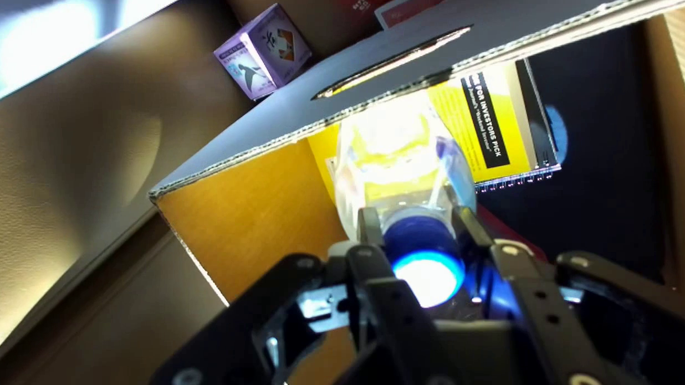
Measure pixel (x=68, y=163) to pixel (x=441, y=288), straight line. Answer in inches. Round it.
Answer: about 10 in
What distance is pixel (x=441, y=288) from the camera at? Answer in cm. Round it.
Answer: about 14 cm
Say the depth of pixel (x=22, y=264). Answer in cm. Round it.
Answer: about 25 cm
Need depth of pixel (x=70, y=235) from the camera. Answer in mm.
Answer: about 272 mm
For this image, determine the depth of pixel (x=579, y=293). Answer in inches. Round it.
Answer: about 5 in
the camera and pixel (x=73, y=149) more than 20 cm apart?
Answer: yes
